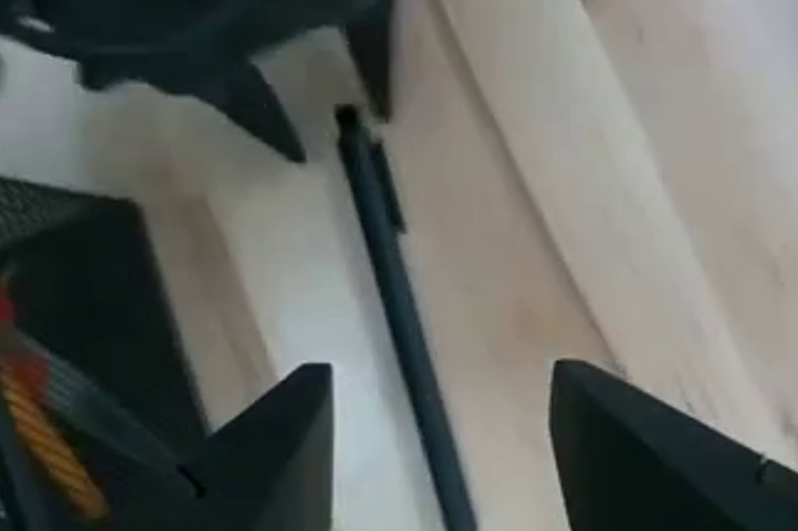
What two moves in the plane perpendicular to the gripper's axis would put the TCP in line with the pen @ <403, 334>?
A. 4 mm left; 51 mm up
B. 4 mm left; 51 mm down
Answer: B
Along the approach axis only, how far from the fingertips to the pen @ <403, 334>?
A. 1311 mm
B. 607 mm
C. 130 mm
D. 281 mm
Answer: C
